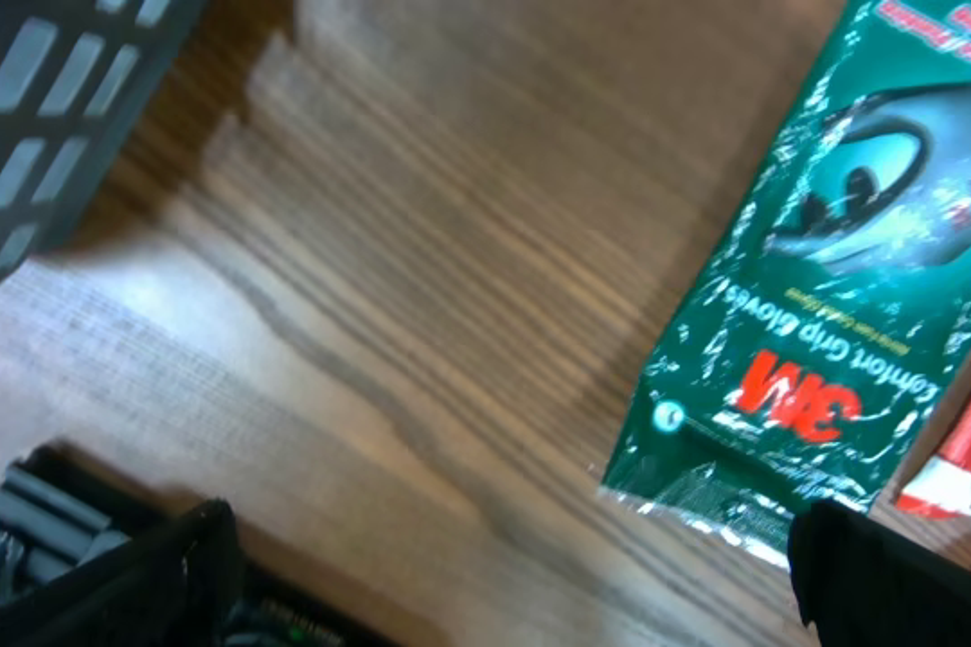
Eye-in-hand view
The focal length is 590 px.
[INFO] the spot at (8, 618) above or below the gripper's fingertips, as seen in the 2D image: below
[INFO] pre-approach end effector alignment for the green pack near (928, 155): right 16.9 centimeters and up 3.0 centimeters
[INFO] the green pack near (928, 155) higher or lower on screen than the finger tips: higher
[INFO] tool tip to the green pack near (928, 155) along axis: 17.8 centimeters
